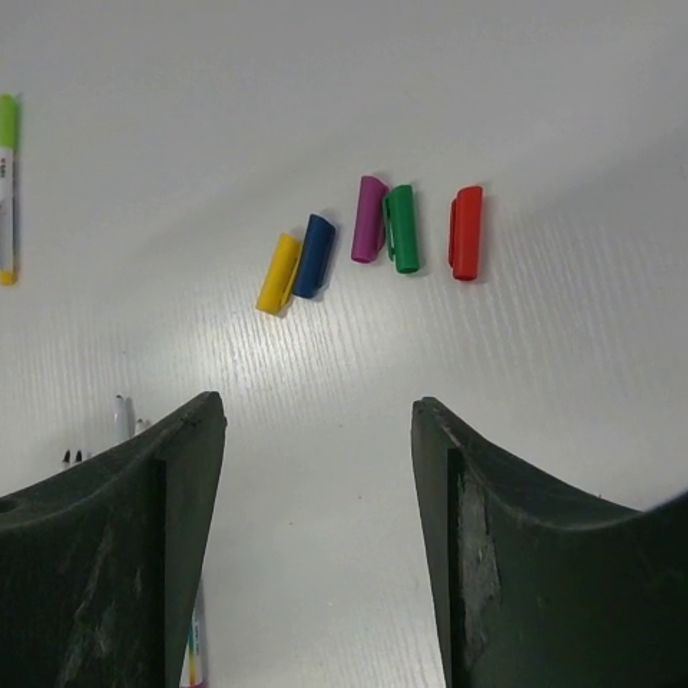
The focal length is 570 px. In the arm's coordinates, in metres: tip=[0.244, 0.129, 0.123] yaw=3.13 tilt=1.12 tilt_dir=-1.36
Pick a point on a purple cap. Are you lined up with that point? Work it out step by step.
Purple cap: at (367, 232)
Spot straight below the gripper: (438, 421)
Gap right in the image ≈ -0.030 m
Gap up in the image ≈ 0.090 m
Image right, in the arm's axes = (cos(yaw), sin(yaw)) = (cos(3.13), sin(3.13)) = (-1.000, 0.012)
Image up, in the arm's axes = (-sin(yaw), cos(yaw)) = (-0.012, -1.000)
Move = gap right × image right + gap up × image up = -0.030 × (-1.000, 0.012) + 0.090 × (-0.012, -1.000) = (0.029, -0.090) m
Target = tip + move = (0.244, 0.129) + (0.029, -0.090) = (0.273, 0.039) m
Distance to move = √(0.029² + (-0.090)²) = 0.095 m
Lined up (within 0.02 m)? 0.095 ≥ 0.02, so no
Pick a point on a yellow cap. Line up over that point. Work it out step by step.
Yellow cap: at (278, 283)
Spot straight below the gripper: (438, 421)
Gap right in the image ≈ -0.078 m
Gap up in the image ≈ 0.070 m
Image right, in the arm's axes = (cos(yaw), sin(yaw)) = (cos(3.13), sin(3.13)) = (-1.000, 0.012)
Image up, in the arm's axes = (-sin(yaw), cos(yaw)) = (-0.012, -1.000)
Move = gap right × image right + gap up × image up = -0.078 × (-1.000, 0.012) + 0.070 × (-0.012, -1.000) = (0.077, -0.071) m
Target = tip + move = (0.244, 0.129) + (0.077, -0.071) = (0.321, 0.058) m
Distance to move = √(0.077² + (-0.071)²) = 0.105 m
Lined up before the move (within 0.02 m)? 0.105 ≥ 0.02, so no
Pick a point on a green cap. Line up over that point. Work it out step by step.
Green cap: at (7, 106)
Spot straight below the gripper: (438, 421)
Gap right in the image ≈ -0.301 m
Gap up in the image ≈ 0.225 m
Image right, in the arm's axes = (cos(yaw), sin(yaw)) = (cos(3.13), sin(3.13)) = (-1.000, 0.012)
Image up, in the arm's axes = (-sin(yaw), cos(yaw)) = (-0.012, -1.000)
Move = gap right × image right + gap up × image up = -0.301 × (-1.000, 0.012) + 0.225 × (-0.012, -1.000) = (0.298, -0.229) m
Target = tip + move = (0.244, 0.129) + (0.298, -0.229) = (0.542, -0.100) m
Distance to move = √(0.298² + (-0.229)²) = 0.376 m
Lined up before the move (within 0.02 m)? 0.376 ≥ 0.02, so no
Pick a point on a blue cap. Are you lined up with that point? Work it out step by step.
Blue cap: at (320, 232)
Spot straight below the gripper: (438, 421)
Gap right in the image ≈ -0.054 m
Gap up in the image ≈ 0.093 m
Image right, in the arm's axes = (cos(yaw), sin(yaw)) = (cos(3.13), sin(3.13)) = (-1.000, 0.012)
Image up, in the arm's axes = (-sin(yaw), cos(yaw)) = (-0.012, -1.000)
Move = gap right × image right + gap up × image up = -0.054 × (-1.000, 0.012) + 0.093 × (-0.012, -1.000) = (0.053, -0.094) m
Target = tip + move = (0.244, 0.129) + (0.053, -0.094) = (0.297, 0.035) m
Distance to move = √(0.053² + (-0.094)²) = 0.108 m
Lined up (within 0.02 m)? 0.108 ≥ 0.02, so no
